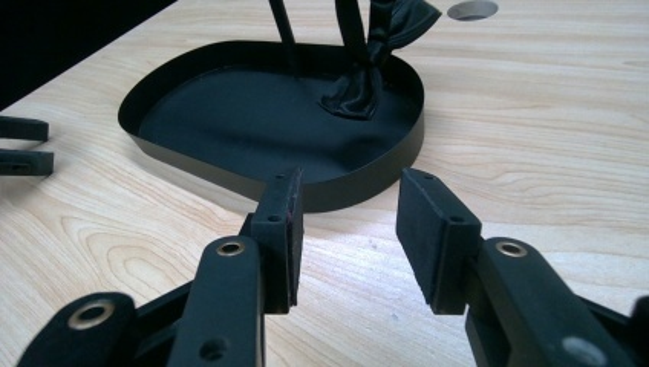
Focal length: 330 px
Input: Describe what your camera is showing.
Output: My open black gripper jaws are in front of a shallow black container with rounded ends, which has upright strips and a black ribbon bow and sits on a light wood-grain table.
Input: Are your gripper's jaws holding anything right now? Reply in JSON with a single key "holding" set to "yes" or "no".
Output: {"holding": "no"}
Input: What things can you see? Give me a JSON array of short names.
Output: ["black tray-like container with rounded ends", "black ribbon bow", "light wood-grain table", "black gripper jaws", "two black prongs at the left edge", "round hole in the table"]
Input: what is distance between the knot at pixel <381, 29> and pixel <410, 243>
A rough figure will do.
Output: That's roughly 16 centimeters.
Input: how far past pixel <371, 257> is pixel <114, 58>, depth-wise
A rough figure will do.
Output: Pixel <114, 58> is farther by 31 centimeters.
